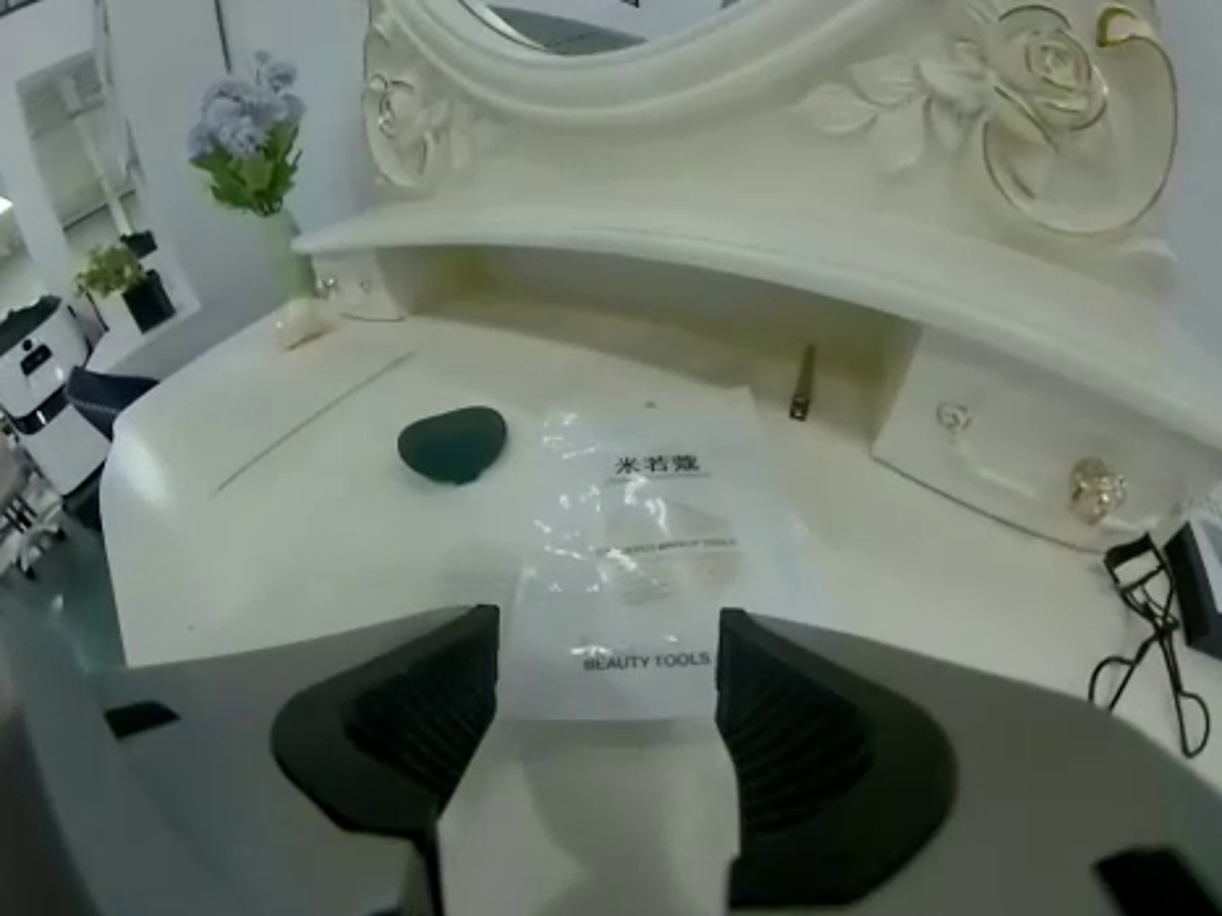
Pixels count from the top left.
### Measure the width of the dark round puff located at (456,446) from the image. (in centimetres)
The dark round puff located at (456,446): about 5.3cm.

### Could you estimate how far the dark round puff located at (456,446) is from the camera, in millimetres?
187mm.

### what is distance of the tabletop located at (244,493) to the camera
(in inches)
Approximately 7.3in.

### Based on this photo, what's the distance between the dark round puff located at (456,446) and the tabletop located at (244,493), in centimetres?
Looks like 14.6cm.

